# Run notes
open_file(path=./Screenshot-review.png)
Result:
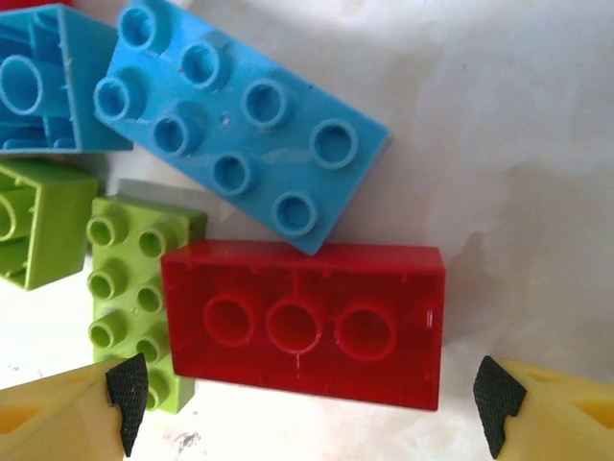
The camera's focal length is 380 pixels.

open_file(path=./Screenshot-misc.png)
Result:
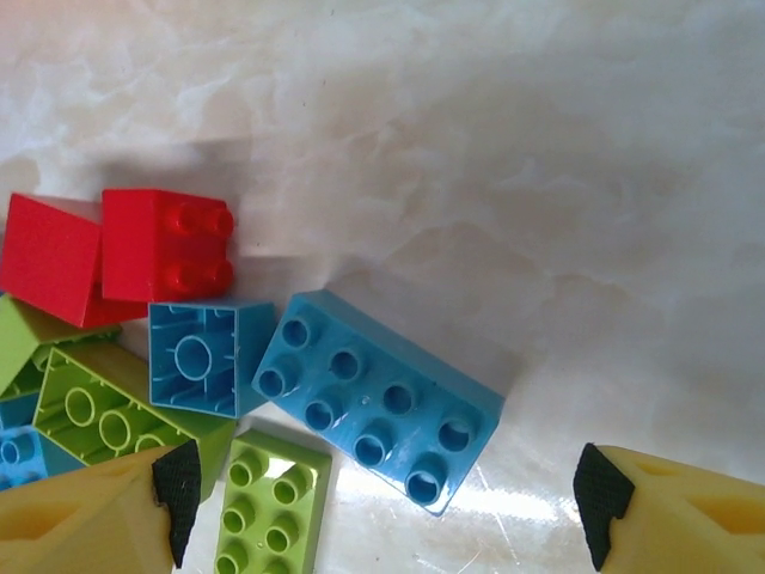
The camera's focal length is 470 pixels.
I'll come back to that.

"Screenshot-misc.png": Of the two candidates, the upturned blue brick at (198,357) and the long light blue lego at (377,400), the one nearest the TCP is the long light blue lego.
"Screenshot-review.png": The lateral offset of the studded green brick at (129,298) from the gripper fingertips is 53 mm to the left.
